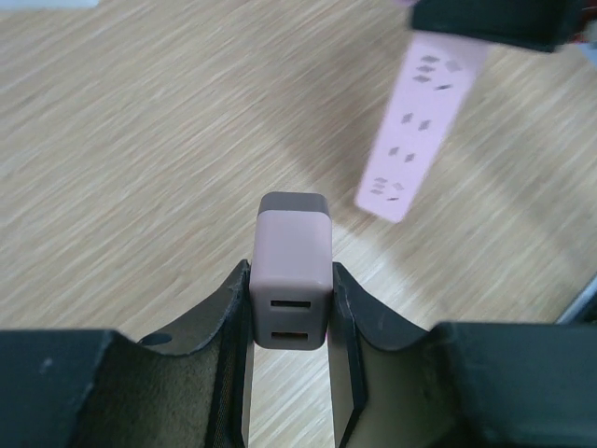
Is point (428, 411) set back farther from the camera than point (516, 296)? Nope
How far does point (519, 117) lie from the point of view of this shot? Around 41.3cm
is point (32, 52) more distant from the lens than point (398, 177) Yep
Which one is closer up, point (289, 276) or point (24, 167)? Point (289, 276)
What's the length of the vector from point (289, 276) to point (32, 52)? Around 39.4cm
